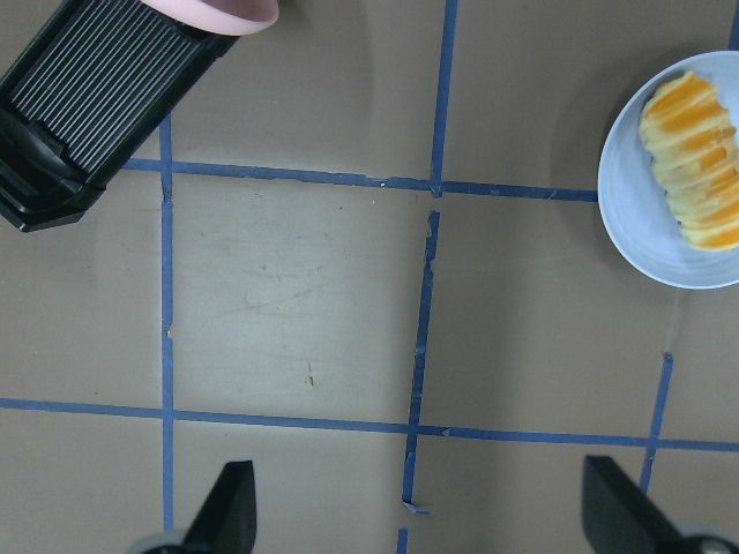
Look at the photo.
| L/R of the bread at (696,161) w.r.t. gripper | Right. |
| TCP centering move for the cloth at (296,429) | Not in frame. |
